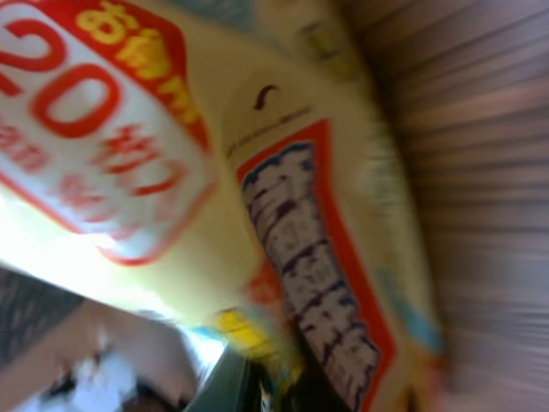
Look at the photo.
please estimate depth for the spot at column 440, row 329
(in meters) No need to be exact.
0.15 m.
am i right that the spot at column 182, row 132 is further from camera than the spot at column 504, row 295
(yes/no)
No.
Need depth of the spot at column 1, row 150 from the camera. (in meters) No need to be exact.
0.07 m.
